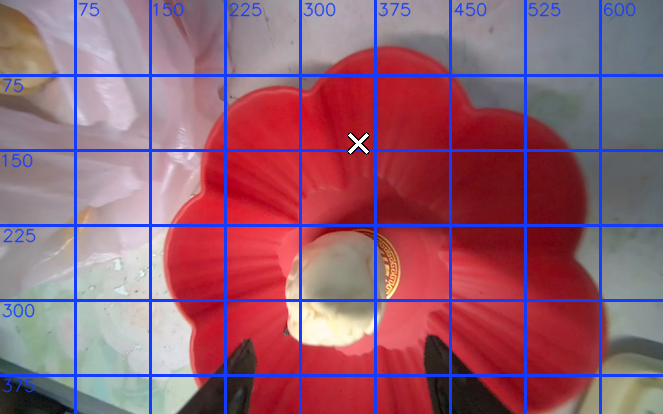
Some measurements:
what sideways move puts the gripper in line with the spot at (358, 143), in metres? Right by 0.018 meters.
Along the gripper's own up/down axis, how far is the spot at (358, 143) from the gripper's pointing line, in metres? Up by 0.056 meters.
